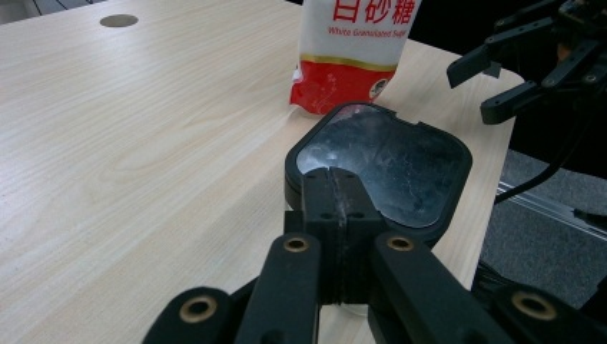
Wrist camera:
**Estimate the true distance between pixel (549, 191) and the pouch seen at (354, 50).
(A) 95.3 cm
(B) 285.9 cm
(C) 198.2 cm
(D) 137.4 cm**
D

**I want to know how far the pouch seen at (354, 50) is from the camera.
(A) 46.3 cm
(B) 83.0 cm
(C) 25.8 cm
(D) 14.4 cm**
C

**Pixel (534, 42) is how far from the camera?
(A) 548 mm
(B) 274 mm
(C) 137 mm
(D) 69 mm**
B

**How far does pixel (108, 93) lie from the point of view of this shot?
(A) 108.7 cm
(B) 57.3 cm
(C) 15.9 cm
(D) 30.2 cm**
D

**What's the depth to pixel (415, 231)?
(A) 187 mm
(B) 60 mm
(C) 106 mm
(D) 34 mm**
C

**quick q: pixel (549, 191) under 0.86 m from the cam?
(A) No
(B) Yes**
A

